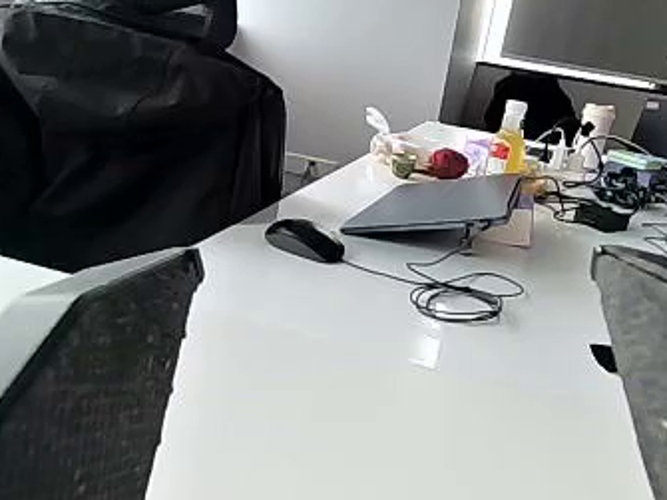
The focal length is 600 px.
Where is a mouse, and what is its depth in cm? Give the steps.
Location: (301, 238)
Opposite edges: (269, 226), (342, 251)
Size in the image = sqrt((342 - 269)^2 + (251 - 226)^2) = 77 px
True size ≈ 10.0 cm
Depth = focal length * true size / size in the image = 600 * 10.0 / 77 = 77.9 cm
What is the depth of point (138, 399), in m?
0.08
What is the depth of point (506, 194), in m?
0.90
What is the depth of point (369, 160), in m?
1.35
